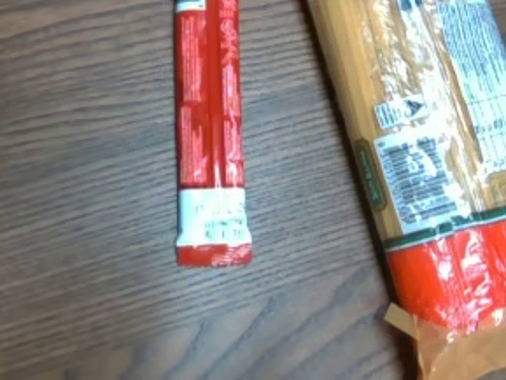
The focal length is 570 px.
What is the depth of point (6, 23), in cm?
25.4
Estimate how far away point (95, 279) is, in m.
0.247
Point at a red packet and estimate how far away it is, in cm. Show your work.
Pixel: (216, 239)
Opposite edges: (178, 98), (241, 97)
Apparent size = √((241 - 178)² + (98 - 97)²) = 63 px
Actual size ≈ 2.8 cm
Distance = focal length · actual size / apparent size = 570 · 2.8 / 63 = 25.3 cm
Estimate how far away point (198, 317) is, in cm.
25.2
